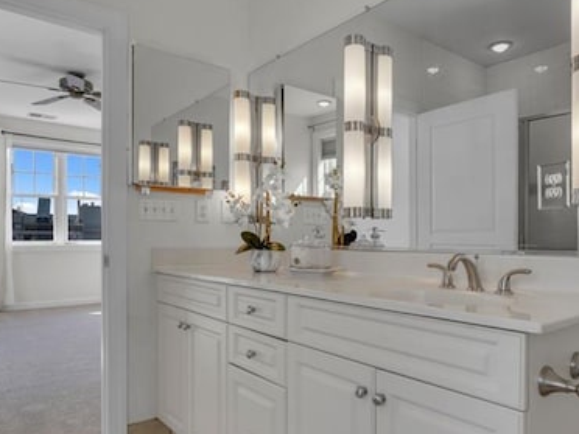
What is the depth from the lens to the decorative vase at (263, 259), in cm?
210.2
